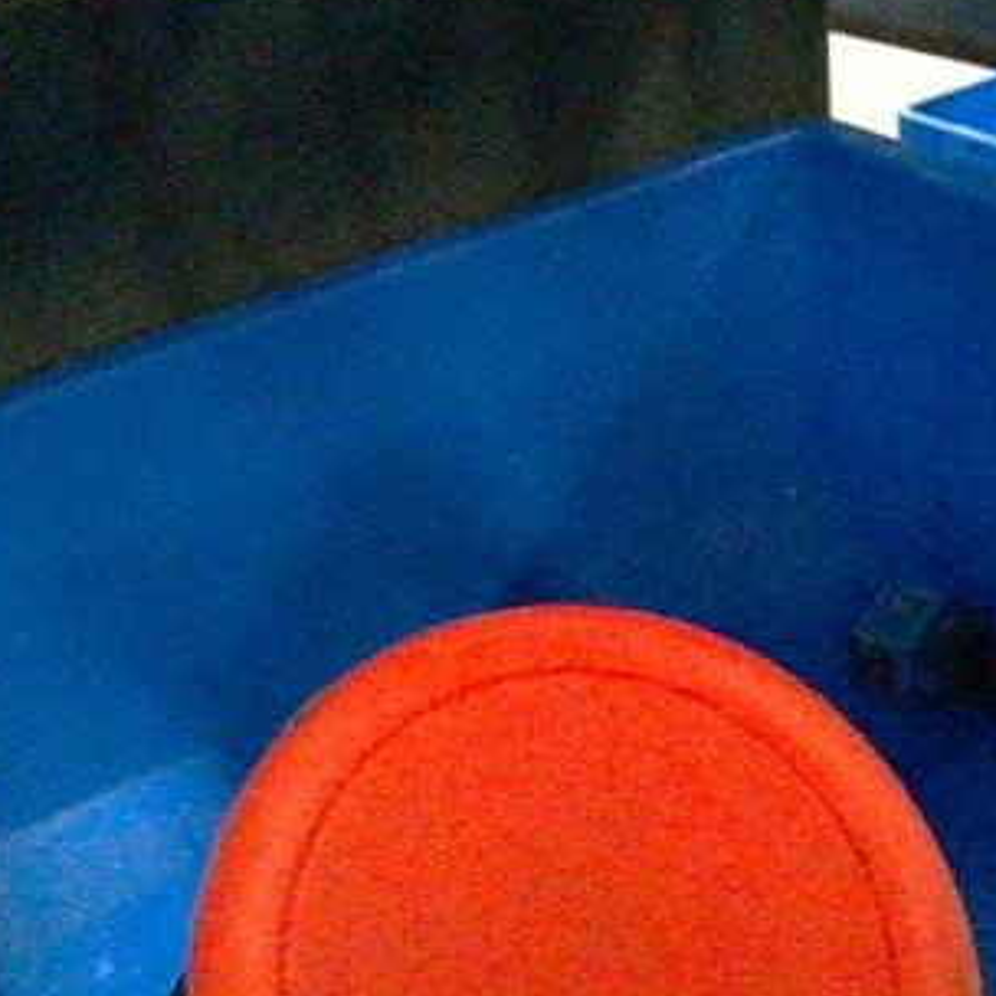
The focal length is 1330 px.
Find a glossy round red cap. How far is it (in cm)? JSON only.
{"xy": [584, 984], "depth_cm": 6.5}
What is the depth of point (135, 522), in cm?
44.4
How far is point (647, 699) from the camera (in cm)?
7.1
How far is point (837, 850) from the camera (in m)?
0.07
